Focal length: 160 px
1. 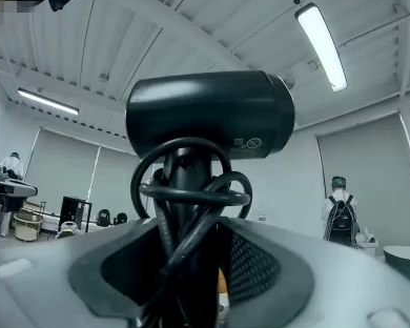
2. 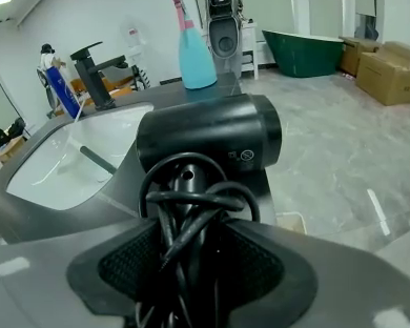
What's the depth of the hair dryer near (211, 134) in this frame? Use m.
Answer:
0.13 m from the camera.
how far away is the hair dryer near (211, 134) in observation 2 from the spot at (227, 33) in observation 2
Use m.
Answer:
roughly 1.90 m
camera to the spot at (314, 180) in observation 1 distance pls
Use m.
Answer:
2.67 m, roughly.
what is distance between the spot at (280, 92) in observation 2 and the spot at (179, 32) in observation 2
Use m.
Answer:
I get 1.96 m.
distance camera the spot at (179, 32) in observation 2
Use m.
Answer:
Looks like 2.11 m.
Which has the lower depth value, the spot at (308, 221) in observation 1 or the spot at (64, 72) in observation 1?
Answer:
Should be the spot at (64, 72) in observation 1.
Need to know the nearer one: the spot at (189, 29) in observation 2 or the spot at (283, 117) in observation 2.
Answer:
It's the spot at (189, 29) in observation 2.
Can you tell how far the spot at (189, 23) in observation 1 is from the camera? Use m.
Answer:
I'd say 1.14 m.
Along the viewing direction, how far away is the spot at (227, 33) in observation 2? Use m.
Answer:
I'd say 1.39 m.
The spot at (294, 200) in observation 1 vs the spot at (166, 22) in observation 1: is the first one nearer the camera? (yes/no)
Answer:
no
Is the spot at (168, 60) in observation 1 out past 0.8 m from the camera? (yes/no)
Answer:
yes
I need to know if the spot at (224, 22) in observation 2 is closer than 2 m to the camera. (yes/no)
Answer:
yes
